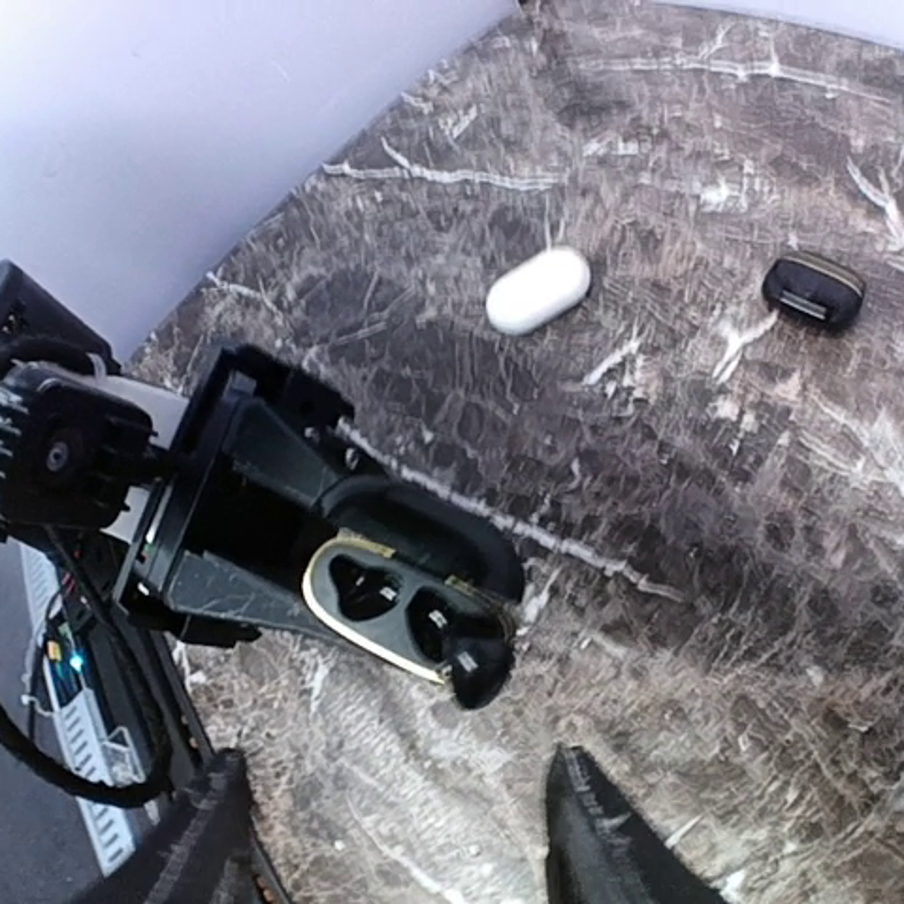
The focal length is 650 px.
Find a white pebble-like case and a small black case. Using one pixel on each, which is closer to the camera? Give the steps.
White pebble-like case: pixel (533, 292), depth: about 36.2 cm
Small black case: pixel (810, 287), depth: about 27.0 cm
Compare the depths: 27.0 < 36.2
Closer: small black case
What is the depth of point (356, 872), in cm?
26.6
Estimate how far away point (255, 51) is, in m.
0.558
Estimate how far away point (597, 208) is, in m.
0.399
